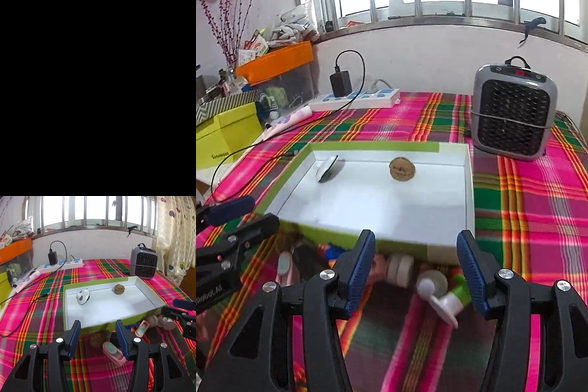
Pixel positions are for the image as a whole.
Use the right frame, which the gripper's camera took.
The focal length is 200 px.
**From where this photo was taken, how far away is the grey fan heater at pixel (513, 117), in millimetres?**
235mm from the camera.

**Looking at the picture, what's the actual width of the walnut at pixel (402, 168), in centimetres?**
About 3.2cm across.

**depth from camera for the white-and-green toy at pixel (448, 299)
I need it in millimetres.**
Roughly 130mm from the viewpoint.

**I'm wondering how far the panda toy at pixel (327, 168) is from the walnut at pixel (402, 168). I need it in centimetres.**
Estimated: 10.1cm.

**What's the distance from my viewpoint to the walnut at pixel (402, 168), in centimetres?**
24.6cm.

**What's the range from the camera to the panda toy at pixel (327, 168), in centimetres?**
25.4cm or so.

